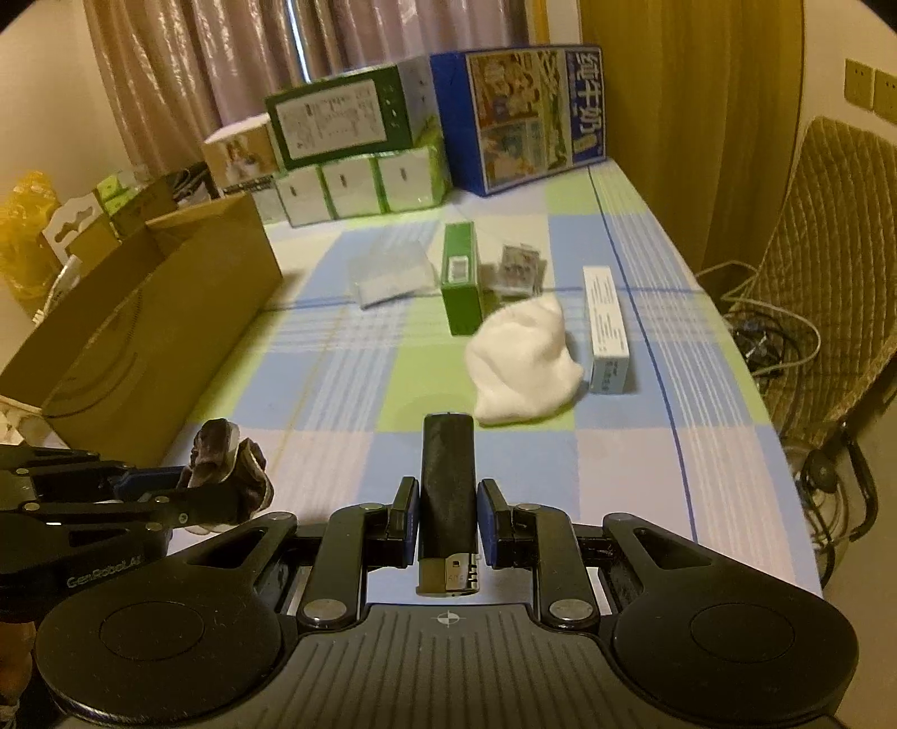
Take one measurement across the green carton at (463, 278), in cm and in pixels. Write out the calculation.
Real size ≈ 3.3 cm
Endpoints: (440, 281), (478, 277)
Size in pixels = √((478 - 440)² + (281 - 277)²) = 38 px
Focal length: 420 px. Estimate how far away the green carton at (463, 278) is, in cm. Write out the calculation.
Distance = focal length × real size / size in pixels = 420 × 3.3 / 38 = 36.5 cm
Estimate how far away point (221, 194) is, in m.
0.610
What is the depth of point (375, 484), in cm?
28.6
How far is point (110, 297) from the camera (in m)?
0.421
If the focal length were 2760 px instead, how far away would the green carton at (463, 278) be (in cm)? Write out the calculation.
Distance = focal length × real size / size in pixels = 2760 × 3.3 / 38 = 239.7 cm
